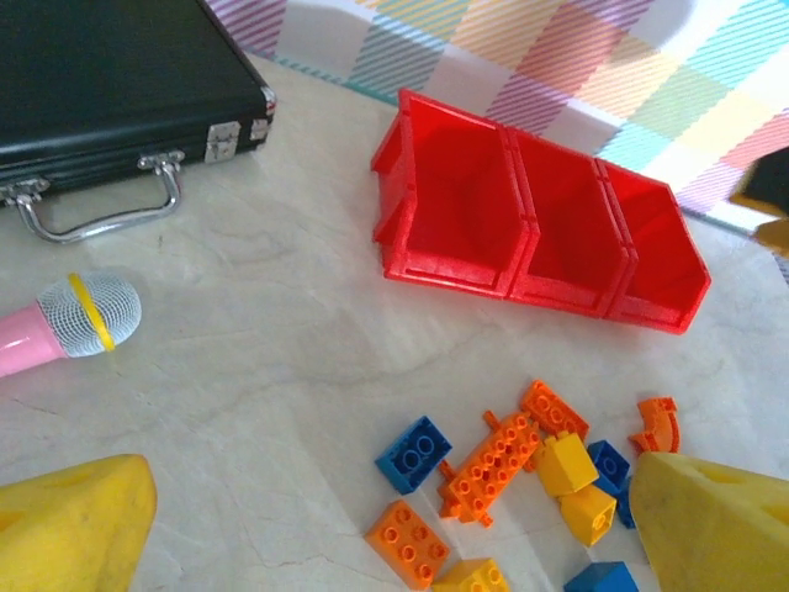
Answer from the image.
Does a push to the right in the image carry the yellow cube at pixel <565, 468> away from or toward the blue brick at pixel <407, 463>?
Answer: away from
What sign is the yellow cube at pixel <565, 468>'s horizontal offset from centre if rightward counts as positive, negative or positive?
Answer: positive
